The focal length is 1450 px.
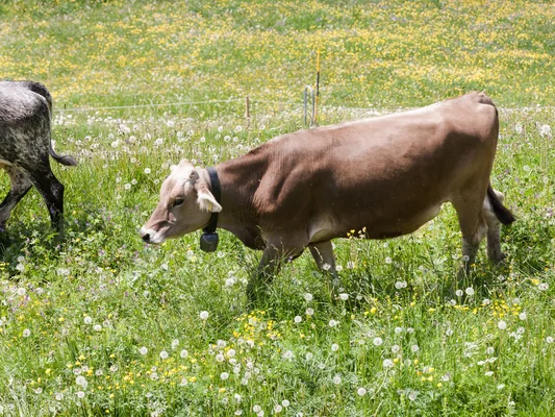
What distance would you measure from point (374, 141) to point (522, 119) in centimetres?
1148

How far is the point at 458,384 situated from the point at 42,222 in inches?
357

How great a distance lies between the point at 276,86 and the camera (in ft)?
166

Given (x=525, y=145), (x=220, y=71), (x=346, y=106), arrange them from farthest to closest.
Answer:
(x=220, y=71) → (x=346, y=106) → (x=525, y=145)

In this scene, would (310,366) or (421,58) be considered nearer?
(310,366)

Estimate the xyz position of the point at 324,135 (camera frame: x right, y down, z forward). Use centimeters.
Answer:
(41, -65, 1274)

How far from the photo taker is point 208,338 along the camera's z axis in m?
10.9

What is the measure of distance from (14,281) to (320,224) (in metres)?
3.67

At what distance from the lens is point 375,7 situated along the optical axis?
69719 mm

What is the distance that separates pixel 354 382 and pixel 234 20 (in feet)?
189

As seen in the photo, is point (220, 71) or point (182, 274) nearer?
point (182, 274)

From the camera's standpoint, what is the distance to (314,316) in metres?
11.0

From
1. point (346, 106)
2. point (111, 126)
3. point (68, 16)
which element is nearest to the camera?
point (111, 126)

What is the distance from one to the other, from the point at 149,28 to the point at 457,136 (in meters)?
52.9

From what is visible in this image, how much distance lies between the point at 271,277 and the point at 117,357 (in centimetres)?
192

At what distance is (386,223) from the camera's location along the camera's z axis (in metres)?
12.6

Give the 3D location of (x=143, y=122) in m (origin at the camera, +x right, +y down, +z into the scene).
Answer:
(-2.09, -1.34, 22.61)

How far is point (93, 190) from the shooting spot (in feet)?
58.3

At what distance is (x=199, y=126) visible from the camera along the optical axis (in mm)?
25651

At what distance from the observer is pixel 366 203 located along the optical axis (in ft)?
40.6

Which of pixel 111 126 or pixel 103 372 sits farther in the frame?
pixel 111 126

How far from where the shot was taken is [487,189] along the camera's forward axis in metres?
13.7

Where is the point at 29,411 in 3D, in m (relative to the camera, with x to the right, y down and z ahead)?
(-1.59, 1.30, 9.30)
